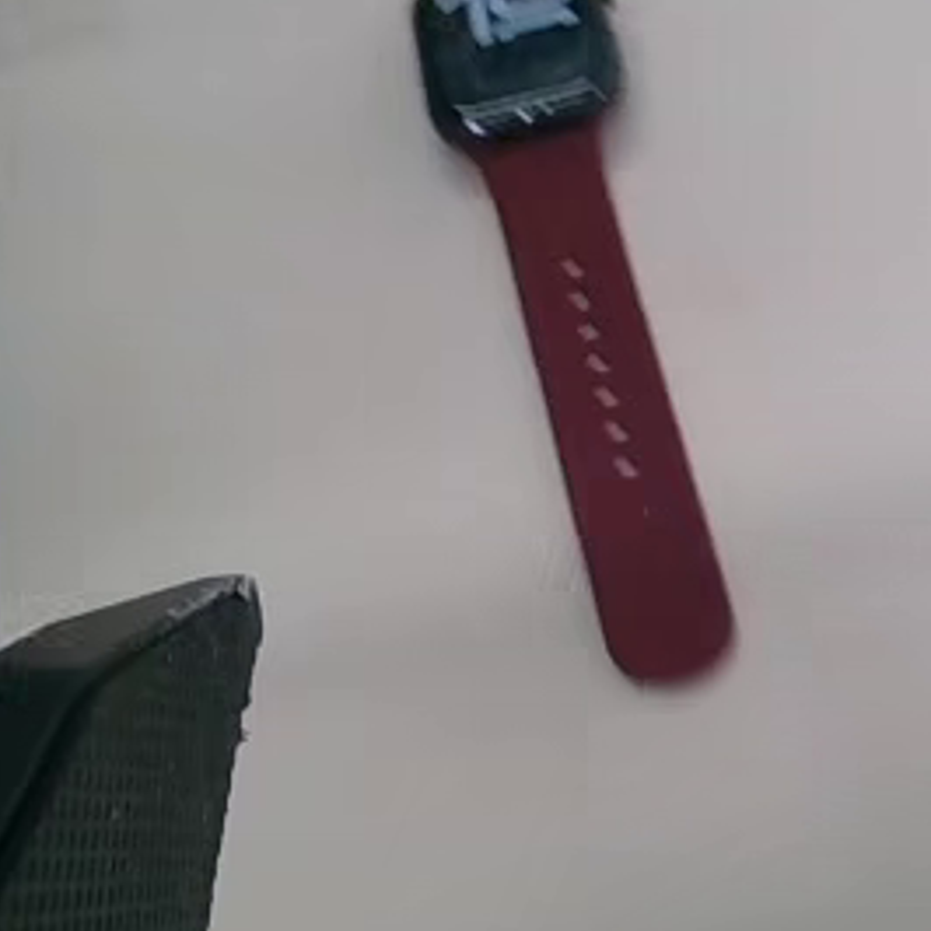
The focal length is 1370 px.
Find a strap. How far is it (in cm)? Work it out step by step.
Location: (645, 540)
Edges: (551, 423), (666, 392)
Span in pixels = sqrt((666 - 551)**2 + (423 - 392)**2) = 119 px
Real span ~ 2.0 cm
Distance = focal length * real span / span in pixels = 1370 * 2.0 / 119 = 23.0 cm
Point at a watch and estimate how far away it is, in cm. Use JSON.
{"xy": [512, 15], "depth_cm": 25.3}
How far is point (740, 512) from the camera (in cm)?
22.9
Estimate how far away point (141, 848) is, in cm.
7.7
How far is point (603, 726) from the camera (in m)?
0.216
